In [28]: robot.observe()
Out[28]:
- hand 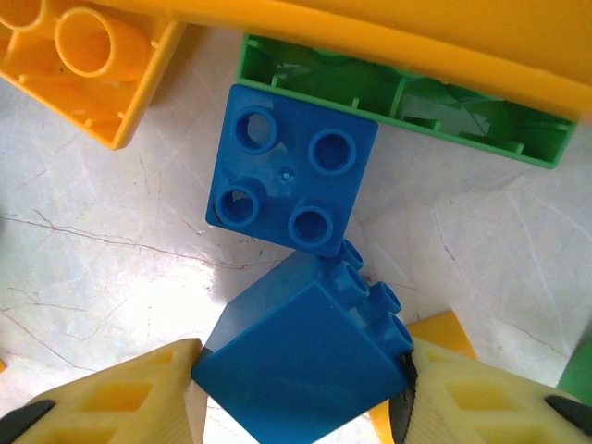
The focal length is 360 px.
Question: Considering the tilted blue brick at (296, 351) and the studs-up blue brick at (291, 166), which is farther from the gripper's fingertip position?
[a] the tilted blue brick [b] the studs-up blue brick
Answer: [b] the studs-up blue brick

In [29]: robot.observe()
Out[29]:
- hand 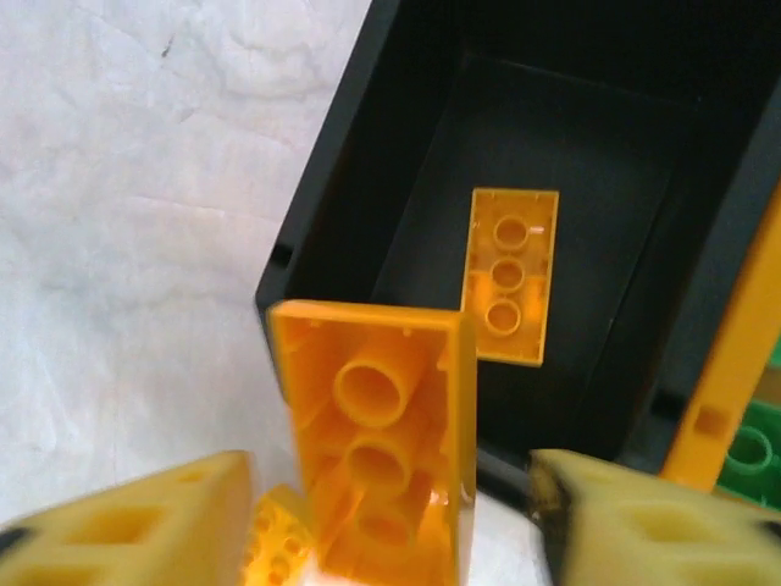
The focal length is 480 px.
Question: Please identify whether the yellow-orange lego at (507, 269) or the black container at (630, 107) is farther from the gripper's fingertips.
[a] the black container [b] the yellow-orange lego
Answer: [a] the black container

